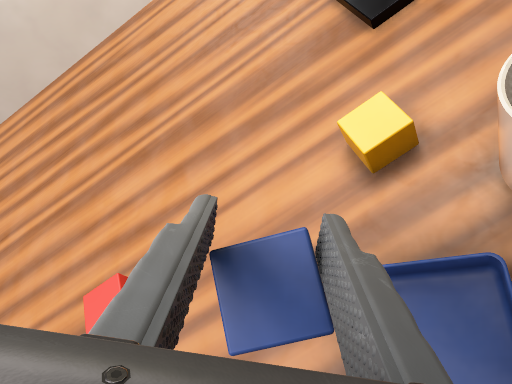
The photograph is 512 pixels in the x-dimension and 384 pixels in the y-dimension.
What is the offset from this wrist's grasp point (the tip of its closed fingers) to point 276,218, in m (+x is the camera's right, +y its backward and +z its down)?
(0.015, -0.185, 0.009)

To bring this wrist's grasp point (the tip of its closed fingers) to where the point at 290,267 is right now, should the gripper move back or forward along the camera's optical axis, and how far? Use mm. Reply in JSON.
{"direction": "back", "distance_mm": 25}

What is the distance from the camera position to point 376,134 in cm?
34.0

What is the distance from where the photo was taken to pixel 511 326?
0.258m

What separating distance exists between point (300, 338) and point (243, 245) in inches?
1.95

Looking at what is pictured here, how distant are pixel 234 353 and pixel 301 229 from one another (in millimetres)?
65

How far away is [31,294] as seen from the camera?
51.8 cm

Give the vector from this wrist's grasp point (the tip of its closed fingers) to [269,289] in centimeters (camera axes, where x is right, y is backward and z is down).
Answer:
(0.0, 2.5, 2.8)

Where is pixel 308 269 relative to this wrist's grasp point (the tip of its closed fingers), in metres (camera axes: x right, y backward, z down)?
(0.018, 0.026, 0.018)

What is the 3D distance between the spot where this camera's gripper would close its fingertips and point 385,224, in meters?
0.167

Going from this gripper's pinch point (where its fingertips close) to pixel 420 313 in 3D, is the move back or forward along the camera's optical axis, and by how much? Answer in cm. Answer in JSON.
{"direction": "forward", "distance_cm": 8.1}

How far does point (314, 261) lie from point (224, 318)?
5.0 cm

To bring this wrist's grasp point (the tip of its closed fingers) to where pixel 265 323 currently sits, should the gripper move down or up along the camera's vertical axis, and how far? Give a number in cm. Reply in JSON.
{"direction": "down", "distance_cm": 4.3}

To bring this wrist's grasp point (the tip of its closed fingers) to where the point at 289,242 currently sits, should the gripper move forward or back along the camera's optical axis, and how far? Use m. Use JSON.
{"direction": "back", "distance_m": 0.022}

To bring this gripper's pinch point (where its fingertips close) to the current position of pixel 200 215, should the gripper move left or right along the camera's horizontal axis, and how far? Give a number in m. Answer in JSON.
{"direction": "left", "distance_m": 0.031}

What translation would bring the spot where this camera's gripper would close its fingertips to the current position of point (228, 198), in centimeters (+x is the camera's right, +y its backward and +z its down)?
(-3.7, -22.8, -1.1)

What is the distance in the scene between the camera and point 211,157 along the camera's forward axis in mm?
480

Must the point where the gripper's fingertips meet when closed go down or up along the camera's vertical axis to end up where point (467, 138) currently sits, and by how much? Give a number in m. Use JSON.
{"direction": "up", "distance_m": 0.064}

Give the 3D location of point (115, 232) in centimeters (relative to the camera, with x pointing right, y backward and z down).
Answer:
(-17.9, -49.8, 5.2)

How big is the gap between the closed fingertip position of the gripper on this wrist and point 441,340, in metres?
0.165
